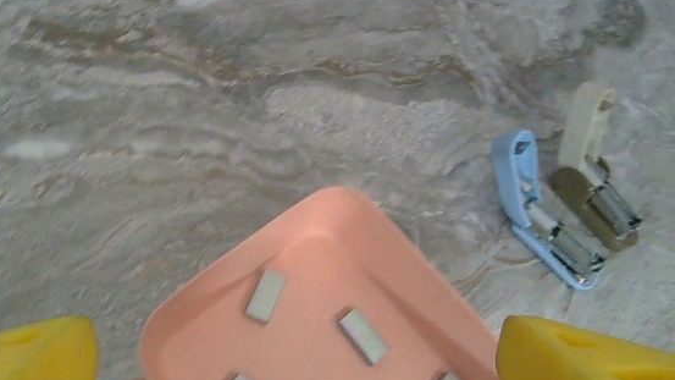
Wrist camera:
- fingertip-to-staples near (x=265, y=295) lateral offset: 0.016 m left
- jaw tips to the staples near (x=265, y=295) forward along the approach axis: 0.125 m
- the orange tray near (x=315, y=230) horizontal side vs hand: right
